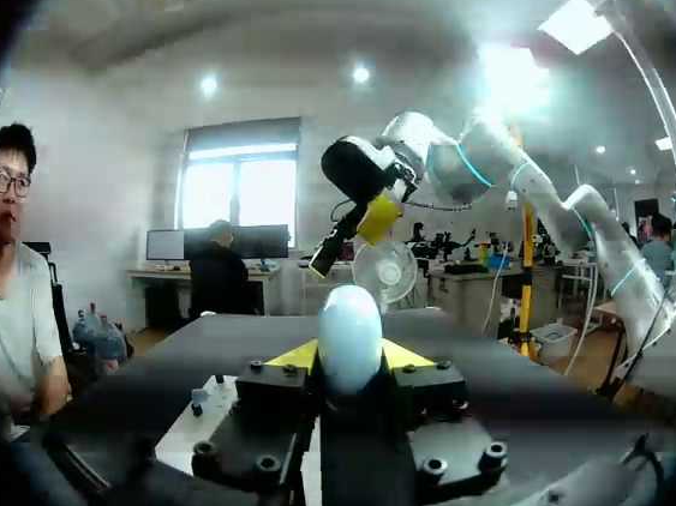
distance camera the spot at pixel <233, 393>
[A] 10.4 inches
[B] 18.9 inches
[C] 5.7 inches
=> [A] 10.4 inches
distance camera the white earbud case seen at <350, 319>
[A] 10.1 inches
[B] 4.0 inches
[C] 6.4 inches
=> [B] 4.0 inches
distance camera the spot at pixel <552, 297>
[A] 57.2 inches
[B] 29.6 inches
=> [A] 57.2 inches
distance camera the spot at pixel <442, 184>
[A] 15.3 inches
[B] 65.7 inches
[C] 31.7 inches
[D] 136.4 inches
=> [A] 15.3 inches
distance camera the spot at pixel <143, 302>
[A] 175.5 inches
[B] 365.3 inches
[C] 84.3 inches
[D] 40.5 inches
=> [C] 84.3 inches
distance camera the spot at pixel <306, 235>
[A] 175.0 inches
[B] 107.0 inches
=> [B] 107.0 inches
